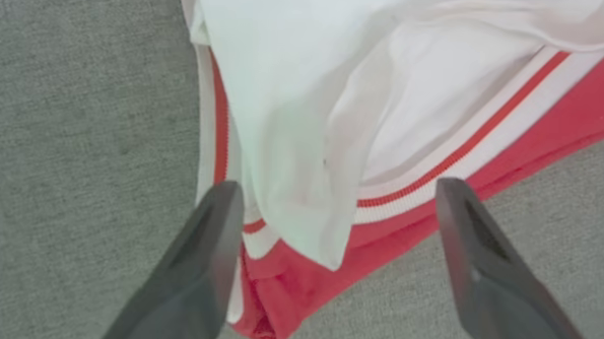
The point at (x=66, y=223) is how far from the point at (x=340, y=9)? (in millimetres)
117 millimetres

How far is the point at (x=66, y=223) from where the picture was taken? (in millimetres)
176 millimetres

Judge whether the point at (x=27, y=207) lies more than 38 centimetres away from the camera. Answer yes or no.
No

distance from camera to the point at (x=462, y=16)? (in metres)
0.167 metres

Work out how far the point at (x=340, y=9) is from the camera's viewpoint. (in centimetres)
16.3 centimetres

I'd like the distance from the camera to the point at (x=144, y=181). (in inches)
6.9 inches

